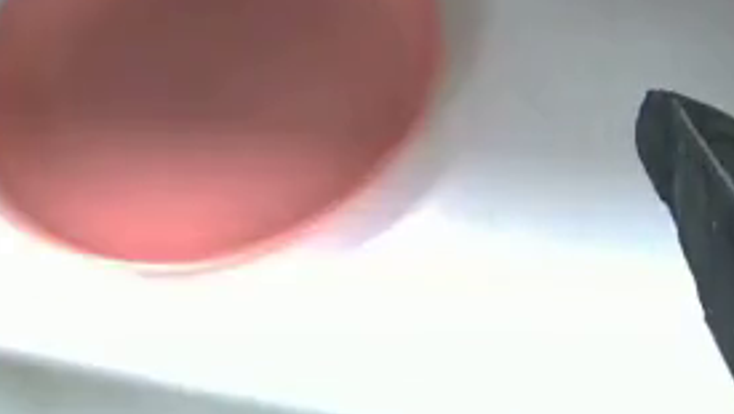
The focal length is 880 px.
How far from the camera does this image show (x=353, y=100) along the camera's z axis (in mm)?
295

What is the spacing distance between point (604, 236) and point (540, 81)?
2.59 inches

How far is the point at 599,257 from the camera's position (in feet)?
0.927

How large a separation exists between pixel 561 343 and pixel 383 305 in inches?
2.07

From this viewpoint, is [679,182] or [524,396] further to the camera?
[524,396]

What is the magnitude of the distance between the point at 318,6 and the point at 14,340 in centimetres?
15.6

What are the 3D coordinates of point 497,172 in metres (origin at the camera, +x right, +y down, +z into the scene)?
(0.043, -0.012, 0.301)

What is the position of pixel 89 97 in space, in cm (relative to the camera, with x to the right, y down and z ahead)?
(-10.1, -3.9, 30.5)

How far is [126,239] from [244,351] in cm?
5.3

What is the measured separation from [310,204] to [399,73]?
2.23 inches

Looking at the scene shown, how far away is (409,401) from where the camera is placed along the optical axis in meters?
0.259

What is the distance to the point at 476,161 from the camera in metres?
0.304

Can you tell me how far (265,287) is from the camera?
0.281m

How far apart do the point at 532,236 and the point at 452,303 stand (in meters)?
0.035

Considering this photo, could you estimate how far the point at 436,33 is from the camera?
0.299 meters

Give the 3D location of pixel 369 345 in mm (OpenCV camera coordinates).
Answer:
(0, 42, 267)

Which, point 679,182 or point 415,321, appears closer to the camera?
point 679,182

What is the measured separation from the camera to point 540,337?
26.8 cm

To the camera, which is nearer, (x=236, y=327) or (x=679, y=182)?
(x=679, y=182)

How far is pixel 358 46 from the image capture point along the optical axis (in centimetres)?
30.6

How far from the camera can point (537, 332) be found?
269 millimetres
